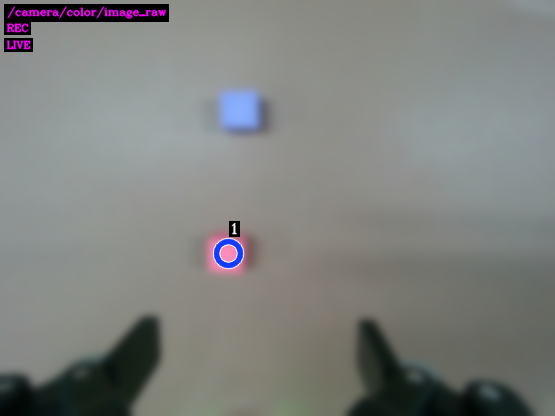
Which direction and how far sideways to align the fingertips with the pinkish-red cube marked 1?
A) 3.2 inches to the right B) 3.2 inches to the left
B
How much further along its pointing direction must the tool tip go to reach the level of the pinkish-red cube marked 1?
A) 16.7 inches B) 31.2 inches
A
